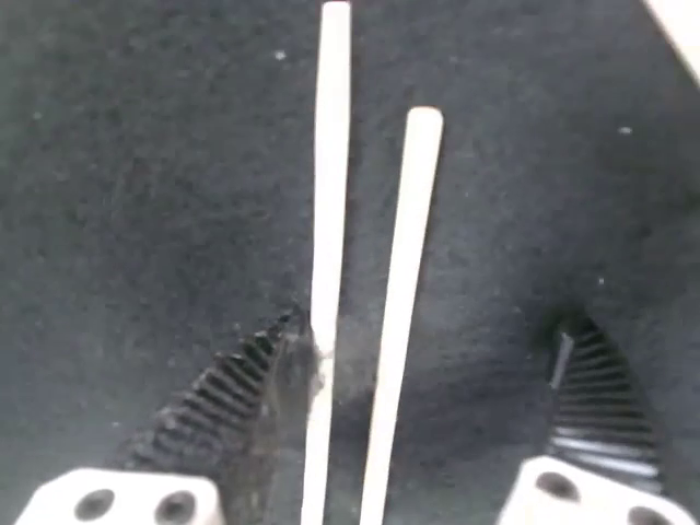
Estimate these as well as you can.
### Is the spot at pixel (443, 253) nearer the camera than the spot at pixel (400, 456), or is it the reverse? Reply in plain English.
The nearer one is the spot at pixel (443, 253).

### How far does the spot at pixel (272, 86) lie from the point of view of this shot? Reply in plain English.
Maybe 9 cm.

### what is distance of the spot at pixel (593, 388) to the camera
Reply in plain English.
It's about 9 cm away.

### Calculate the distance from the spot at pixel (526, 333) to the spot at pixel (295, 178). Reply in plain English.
Roughly 6 cm.

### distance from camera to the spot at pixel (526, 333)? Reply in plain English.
Maybe 12 cm.

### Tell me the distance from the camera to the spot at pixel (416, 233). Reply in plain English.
Its depth is about 11 cm.

